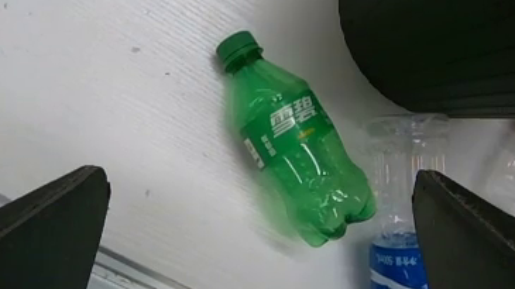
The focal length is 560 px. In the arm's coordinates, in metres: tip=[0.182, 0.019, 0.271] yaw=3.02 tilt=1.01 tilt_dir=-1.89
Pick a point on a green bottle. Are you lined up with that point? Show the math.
Green bottle: pixel (289, 134)
Where the gripper would land if lowered straight down: (164, 175)
Gap right in the image ~ 0.075 m
Gap up in the image ~ 0.027 m
Image right, in the arm's axes = (cos(yaw), sin(yaw)) = (cos(3.02), sin(3.02)) = (-0.993, 0.121)
Image up, in the arm's axes = (-sin(yaw), cos(yaw)) = (-0.121, -0.993)
Move = gap right * image right + gap up * image up = 0.075 * (-0.993, 0.121) + 0.027 * (-0.121, -0.993) = (-0.078, -0.018) m
Goal = tip + move = (0.182, 0.019) + (-0.078, -0.018) = (0.104, 0.001) m
Length of the move = sqrt((-0.078)**2 + (-0.018)**2) = 0.080 m
Lined up (within 0.02 m)? 0.080 >= 0.02, so no
